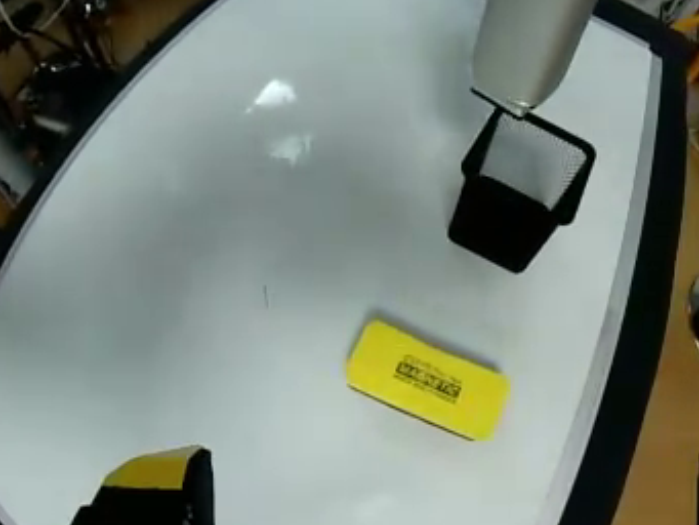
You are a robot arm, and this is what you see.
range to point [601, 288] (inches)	12.7
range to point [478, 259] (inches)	13.4
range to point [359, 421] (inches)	11.7
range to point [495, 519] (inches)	10.3
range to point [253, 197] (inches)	14.8
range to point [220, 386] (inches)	12.4
